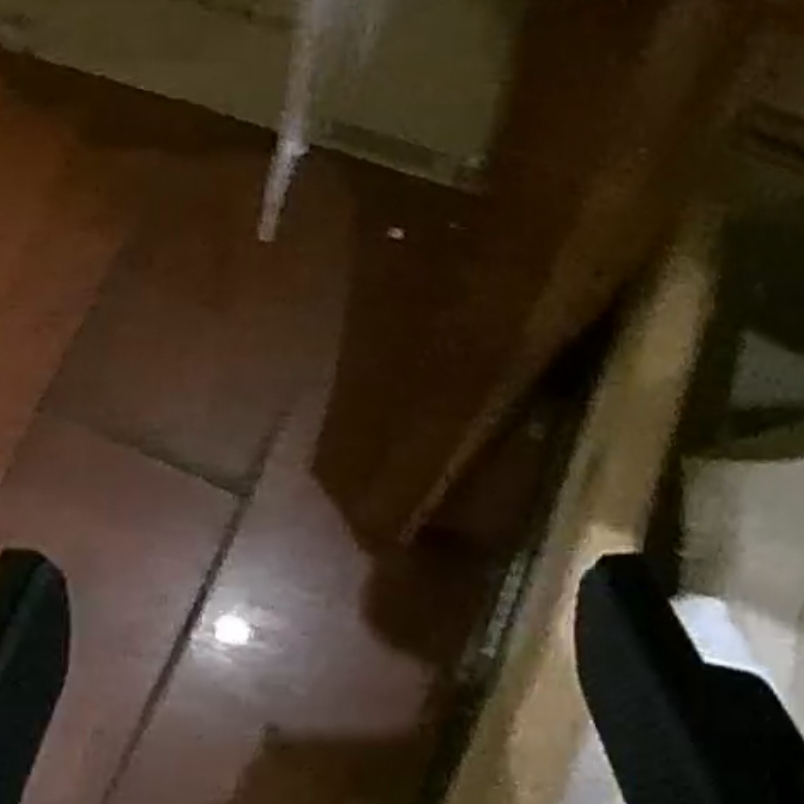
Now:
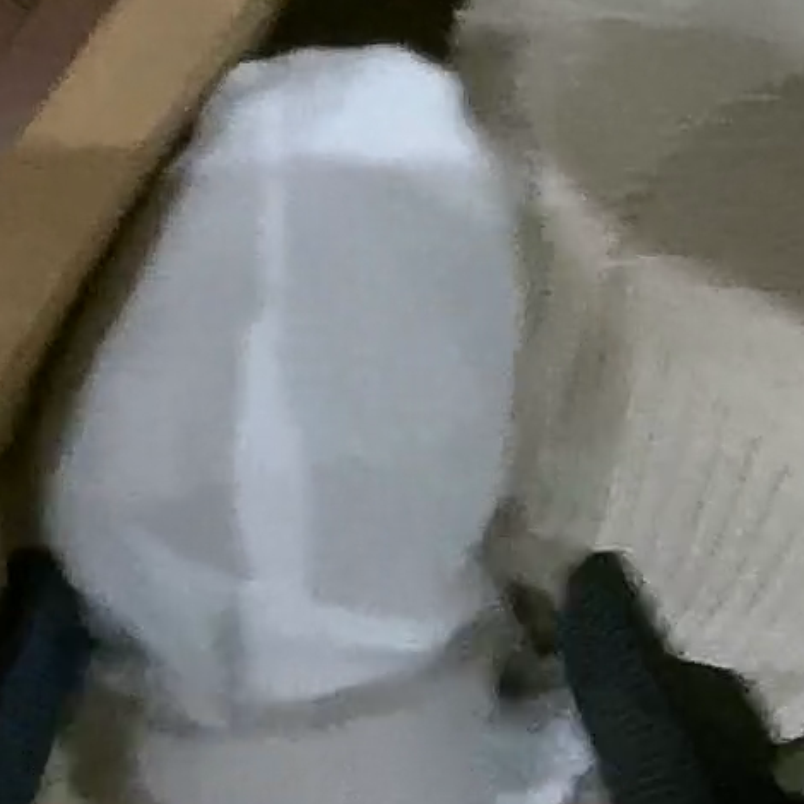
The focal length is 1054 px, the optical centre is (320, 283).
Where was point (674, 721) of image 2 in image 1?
on the gripper
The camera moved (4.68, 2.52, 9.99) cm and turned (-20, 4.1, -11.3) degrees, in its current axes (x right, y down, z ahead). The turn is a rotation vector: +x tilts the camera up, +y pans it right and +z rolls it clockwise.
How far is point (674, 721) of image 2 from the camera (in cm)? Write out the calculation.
Match in image 1: it moves with the camera, so can't triangulate
Depth by eye: about 8.5 cm
